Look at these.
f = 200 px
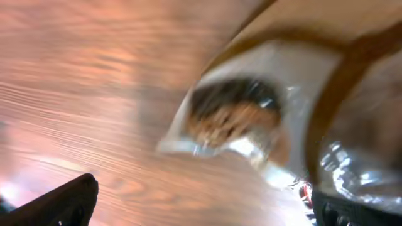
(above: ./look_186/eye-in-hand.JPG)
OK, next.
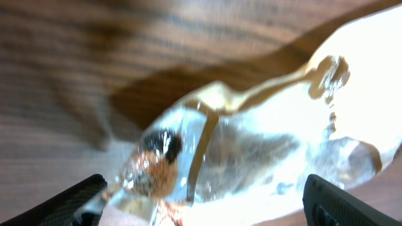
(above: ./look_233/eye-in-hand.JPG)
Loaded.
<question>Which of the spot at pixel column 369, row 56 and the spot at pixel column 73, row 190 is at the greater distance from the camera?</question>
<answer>the spot at pixel column 369, row 56</answer>
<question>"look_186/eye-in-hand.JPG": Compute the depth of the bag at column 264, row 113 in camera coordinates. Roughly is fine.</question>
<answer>3 inches</answer>
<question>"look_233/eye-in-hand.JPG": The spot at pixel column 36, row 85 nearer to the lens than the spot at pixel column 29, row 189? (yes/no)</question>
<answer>yes</answer>
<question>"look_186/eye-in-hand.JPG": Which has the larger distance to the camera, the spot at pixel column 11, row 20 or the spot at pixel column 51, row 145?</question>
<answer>the spot at pixel column 51, row 145</answer>
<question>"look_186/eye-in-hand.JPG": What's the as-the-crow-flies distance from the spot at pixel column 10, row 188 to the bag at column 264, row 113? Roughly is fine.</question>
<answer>22 inches</answer>
